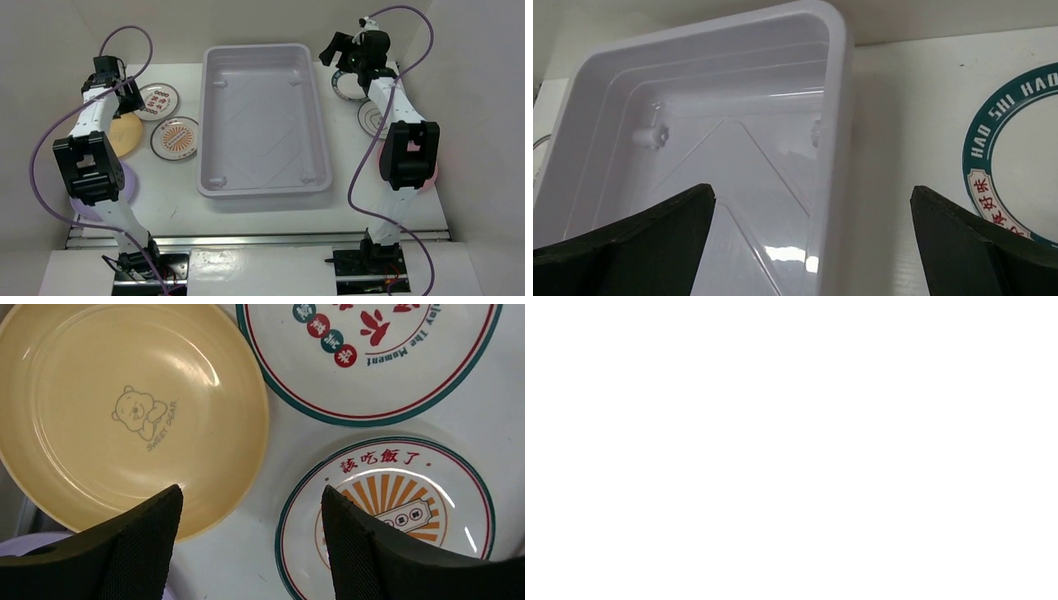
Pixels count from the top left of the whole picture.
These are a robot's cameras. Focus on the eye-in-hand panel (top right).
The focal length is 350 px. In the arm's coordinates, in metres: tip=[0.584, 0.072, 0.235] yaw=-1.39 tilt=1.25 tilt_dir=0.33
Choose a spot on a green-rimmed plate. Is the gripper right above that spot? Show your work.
Green-rimmed plate: pixel (1038, 160)
Spot straight below the gripper: (910, 238)
Offset right in the picture ≈ 0.116 m
Offset up in the picture ≈ 0.059 m
Picture right, in the arm's axes = (cos(yaw), sin(yaw)) = (cos(-1.39), sin(-1.39)) = (0.180, -0.984)
Picture up, in the arm's axes = (-sin(yaw), cos(yaw)) = (0.984, 0.180)
Move = offset right · picture right + offset up · picture up = 0.116 · (0.180, -0.984) + 0.059 · (0.984, 0.180) = (0.079, -0.104) m
Goal = tip + move = (0.584, 0.072) + (0.079, -0.104) = (0.663, -0.032) m
Distance to move = √(0.079² + (-0.104)²) = 0.131 m
Lined up (within 0.02 m)? 0.131 ≥ 0.02, so no
